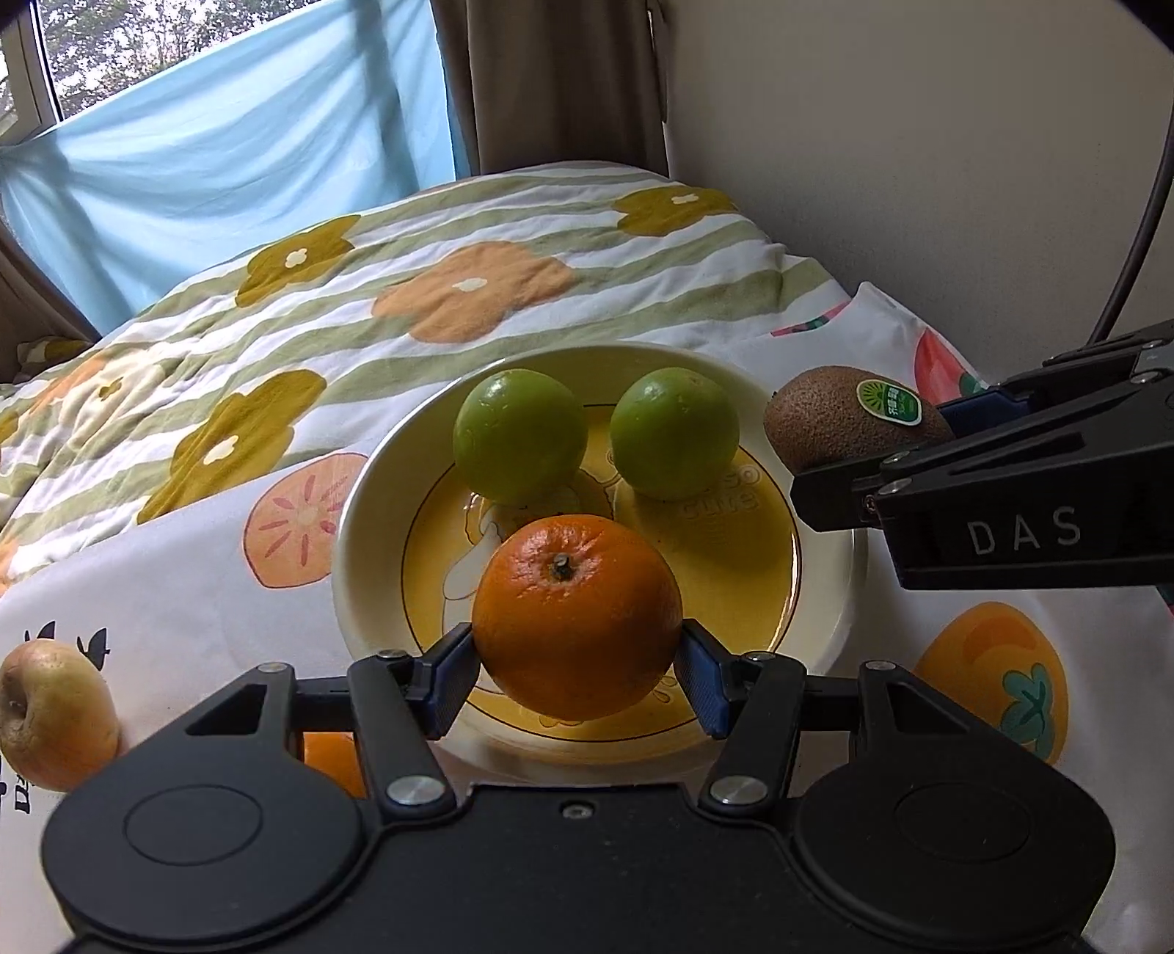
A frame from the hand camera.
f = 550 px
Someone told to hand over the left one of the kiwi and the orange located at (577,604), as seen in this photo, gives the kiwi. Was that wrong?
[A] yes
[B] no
A
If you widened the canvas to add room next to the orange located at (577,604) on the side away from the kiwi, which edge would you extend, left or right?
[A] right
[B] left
B
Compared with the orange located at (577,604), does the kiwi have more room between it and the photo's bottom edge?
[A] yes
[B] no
A
